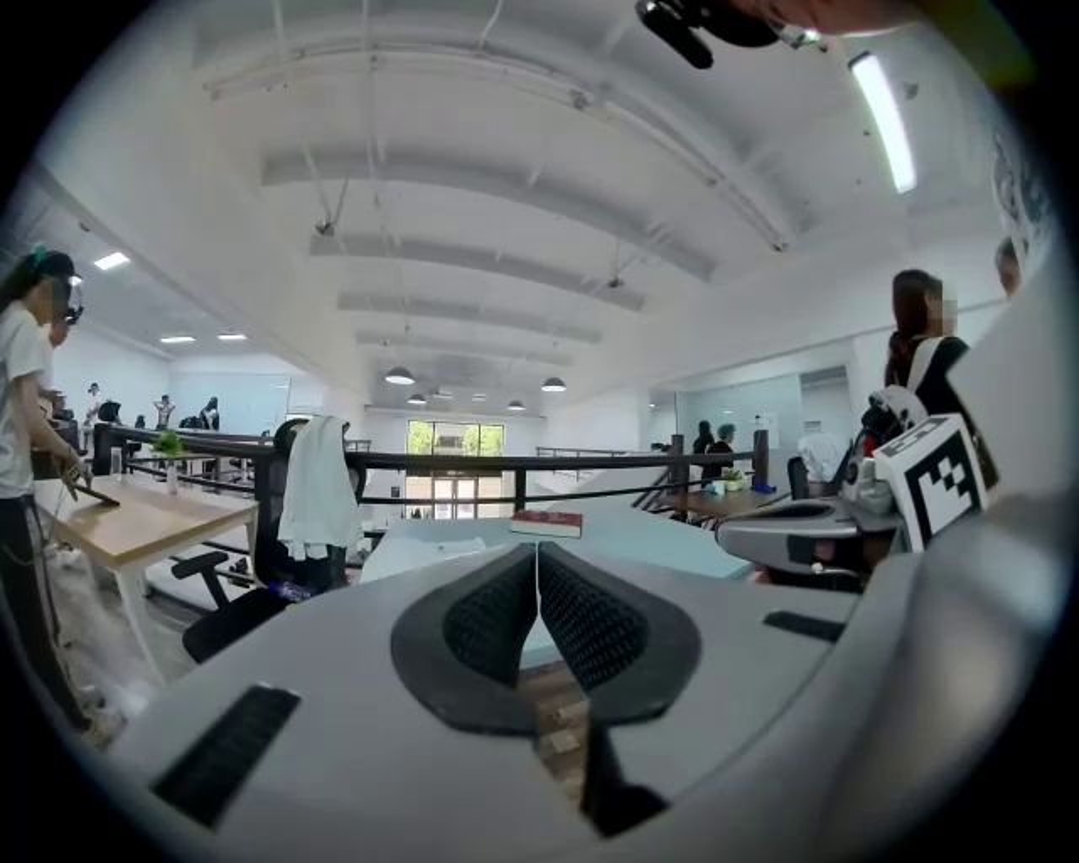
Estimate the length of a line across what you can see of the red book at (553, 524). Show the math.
True size: about 27.1 cm
Edge pixels: (511, 522), (582, 526)
Size in the image = sqrt((582 - 511)^2 + (526 - 522)^2) = 71 px
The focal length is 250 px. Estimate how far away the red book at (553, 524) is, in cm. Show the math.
Depth = focal length * true size / size in the image = 250 * 27.1 / 71 = 95.4 cm
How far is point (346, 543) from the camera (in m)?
0.74
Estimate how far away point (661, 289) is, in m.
3.81
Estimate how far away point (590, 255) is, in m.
3.26
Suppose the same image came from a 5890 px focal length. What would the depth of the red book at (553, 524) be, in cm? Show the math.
Depth = focal length * true size / size in the image = 5890 * 27.1 / 71 = 2248.2 cm
